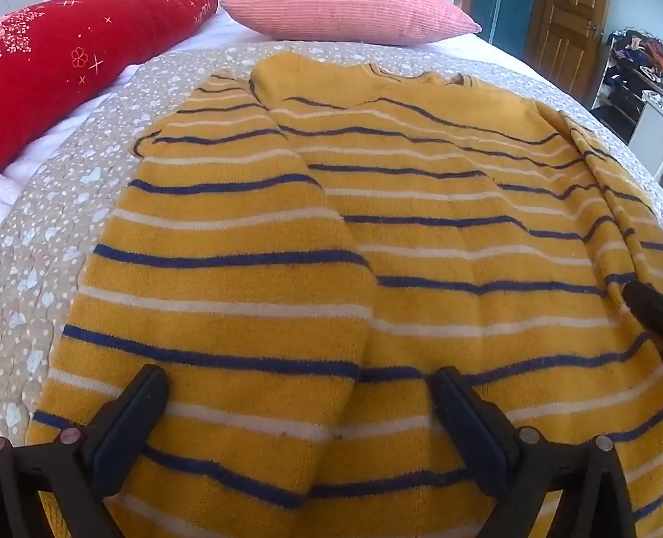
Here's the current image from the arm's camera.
Do you think pixel (280, 301) or pixel (402, 164) is closer to the camera? Answer: pixel (280, 301)
Is pixel (68, 308) at less than 8cm from the camera? Answer: no
Pixel (435, 160) is it farther from camera than pixel (146, 225)? Answer: yes
depth of pixel (455, 268)
I need it in cm. Answer: 13.2cm
Depth reading at pixel (407, 349) in cm? Answer: 10.7cm
